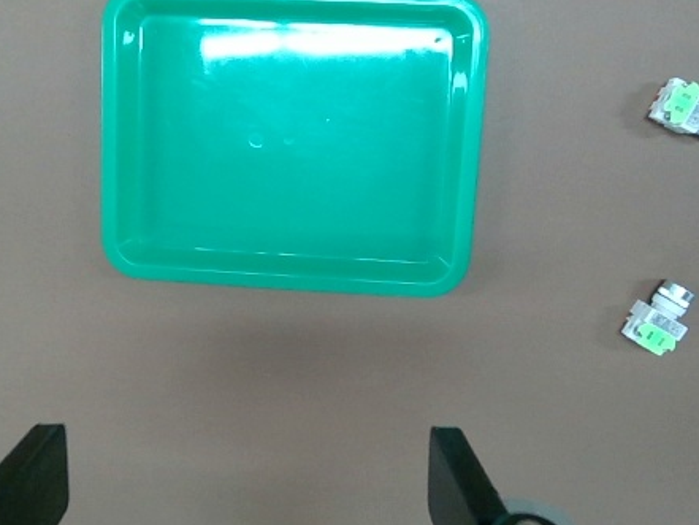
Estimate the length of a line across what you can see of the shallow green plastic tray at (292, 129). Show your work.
True size ≈ 32.8 cm
Edges: (102, 131), (479, 145)
Apparent size = √((479 - 102)² + (145 - 131)²) = 377 px
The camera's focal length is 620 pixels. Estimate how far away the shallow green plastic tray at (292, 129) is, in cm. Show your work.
Depth = focal length · true size / apparent size = 620 · 32.8 / 377 = 53.9 cm
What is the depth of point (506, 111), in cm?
54.5
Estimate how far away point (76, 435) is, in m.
0.62
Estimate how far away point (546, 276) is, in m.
0.56
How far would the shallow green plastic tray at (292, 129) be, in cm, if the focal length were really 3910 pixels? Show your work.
Depth = focal length · true size / apparent size = 3910 · 32.8 / 377 = 340.2 cm
